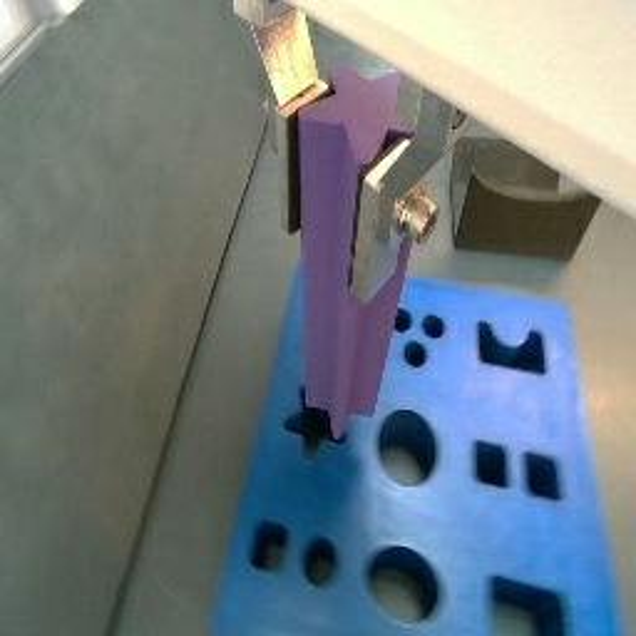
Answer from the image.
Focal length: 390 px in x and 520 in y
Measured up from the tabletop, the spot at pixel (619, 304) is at 0.0 centimetres.
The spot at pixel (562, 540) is 5.0 centimetres above the tabletop.
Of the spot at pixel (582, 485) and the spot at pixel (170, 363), the spot at pixel (170, 363) is lower.
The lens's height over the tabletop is 31.1 centimetres.
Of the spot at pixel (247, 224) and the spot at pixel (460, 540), the spot at pixel (460, 540) is higher.
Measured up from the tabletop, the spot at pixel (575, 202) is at 5.2 centimetres.
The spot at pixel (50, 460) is 6.4 centimetres above the tabletop.
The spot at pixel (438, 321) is 4.5 centimetres above the tabletop.
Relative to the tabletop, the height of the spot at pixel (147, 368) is 3.3 centimetres.
